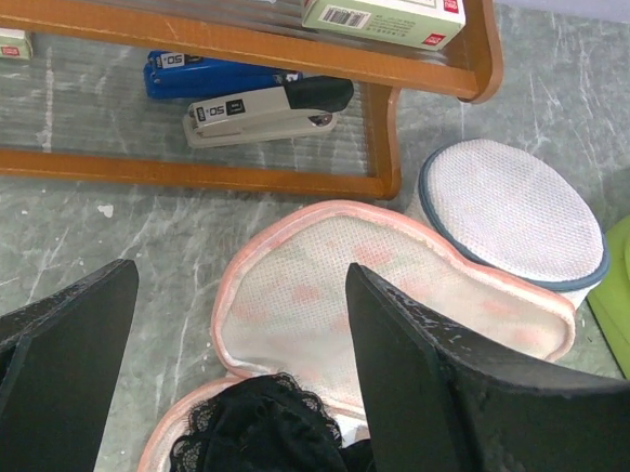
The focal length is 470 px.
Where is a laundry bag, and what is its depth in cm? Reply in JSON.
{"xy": [278, 324], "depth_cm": 36.6}
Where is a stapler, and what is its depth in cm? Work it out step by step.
Position in the image: (288, 110)
Edge pixels: (183, 122), (349, 101)
Apparent size = √((349 − 183)² + (122 − 101)²) = 167 px
Real size ≈ 14.9 cm
Distance = focal length × real size ÷ apparent size = 470 × 14.9 ÷ 167 = 41.9 cm
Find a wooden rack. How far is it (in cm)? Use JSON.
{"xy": [121, 18], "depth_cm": 26.8}
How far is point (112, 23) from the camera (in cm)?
26.5
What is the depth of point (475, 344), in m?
0.08
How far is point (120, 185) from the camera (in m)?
0.40
